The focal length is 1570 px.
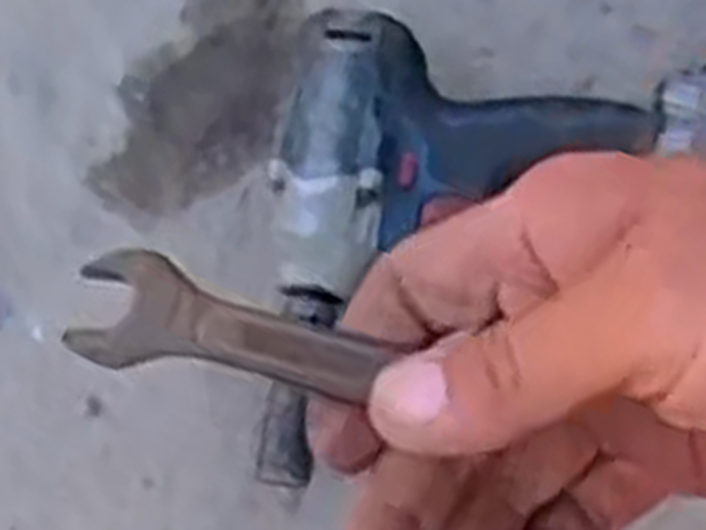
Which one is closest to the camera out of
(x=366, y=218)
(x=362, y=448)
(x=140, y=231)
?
(x=362, y=448)

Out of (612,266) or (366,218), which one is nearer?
(612,266)

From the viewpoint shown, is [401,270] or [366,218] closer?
[401,270]

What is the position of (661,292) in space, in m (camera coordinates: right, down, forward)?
(0.057, 0.005, 0.290)

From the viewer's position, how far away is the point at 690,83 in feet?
2.127

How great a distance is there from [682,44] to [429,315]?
0.438 meters

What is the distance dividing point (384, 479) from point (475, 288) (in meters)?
0.045

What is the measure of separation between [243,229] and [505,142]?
0.132 m

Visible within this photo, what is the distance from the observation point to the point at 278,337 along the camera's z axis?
34.5 centimetres

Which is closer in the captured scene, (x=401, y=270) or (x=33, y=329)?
(x=401, y=270)

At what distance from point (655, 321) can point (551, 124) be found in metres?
0.382

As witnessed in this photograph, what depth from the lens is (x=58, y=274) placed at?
72.3cm

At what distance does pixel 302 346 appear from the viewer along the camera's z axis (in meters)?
0.343

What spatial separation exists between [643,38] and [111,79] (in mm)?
254

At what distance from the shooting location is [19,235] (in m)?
0.732

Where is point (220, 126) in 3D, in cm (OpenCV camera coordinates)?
(-6.1, -6.5, 73.9)

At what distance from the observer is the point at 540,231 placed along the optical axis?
320 mm

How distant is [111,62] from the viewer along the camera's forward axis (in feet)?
2.479

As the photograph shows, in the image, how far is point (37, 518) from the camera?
0.687 metres

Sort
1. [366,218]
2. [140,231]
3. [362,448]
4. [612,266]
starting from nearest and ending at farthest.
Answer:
[612,266] → [362,448] → [366,218] → [140,231]

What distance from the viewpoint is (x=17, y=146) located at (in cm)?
74.5

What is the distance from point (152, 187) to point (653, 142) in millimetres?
236

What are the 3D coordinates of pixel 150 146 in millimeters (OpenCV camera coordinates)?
(-94, -55, 742)
